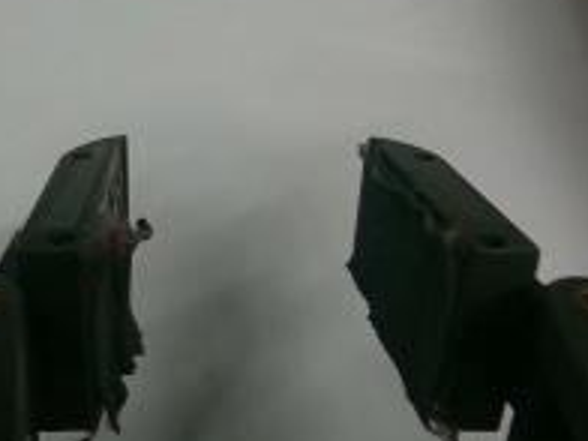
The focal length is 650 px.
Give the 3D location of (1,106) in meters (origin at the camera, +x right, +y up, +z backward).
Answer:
(-0.068, 0.027, -0.143)

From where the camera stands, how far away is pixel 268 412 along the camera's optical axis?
12.4 cm

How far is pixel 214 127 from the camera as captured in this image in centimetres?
15.1

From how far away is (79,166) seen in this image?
0.292 ft

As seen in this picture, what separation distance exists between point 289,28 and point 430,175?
0.301 feet

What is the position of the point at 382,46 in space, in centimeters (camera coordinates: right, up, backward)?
(2.2, 4.5, -17.1)

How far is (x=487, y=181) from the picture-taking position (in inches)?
6.18

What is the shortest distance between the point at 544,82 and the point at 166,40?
0.316ft

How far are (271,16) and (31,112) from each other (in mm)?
67

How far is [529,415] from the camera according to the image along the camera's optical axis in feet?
0.251

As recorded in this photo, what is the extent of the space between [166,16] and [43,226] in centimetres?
10.5

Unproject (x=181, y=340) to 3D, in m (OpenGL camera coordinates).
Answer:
(-0.022, -0.023, -0.126)

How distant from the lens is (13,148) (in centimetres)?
13.8

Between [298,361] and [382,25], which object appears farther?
[382,25]

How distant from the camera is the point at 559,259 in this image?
0.495 feet

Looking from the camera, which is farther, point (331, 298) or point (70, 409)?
point (331, 298)

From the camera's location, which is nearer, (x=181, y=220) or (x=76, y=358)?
(x=76, y=358)

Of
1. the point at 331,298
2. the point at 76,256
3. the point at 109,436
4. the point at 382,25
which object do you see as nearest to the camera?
the point at 76,256

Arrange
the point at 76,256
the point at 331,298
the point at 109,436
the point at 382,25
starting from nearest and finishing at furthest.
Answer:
the point at 76,256, the point at 109,436, the point at 331,298, the point at 382,25

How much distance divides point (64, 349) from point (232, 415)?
2.19 inches

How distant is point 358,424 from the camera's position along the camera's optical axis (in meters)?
0.126

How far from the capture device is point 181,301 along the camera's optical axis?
0.130m
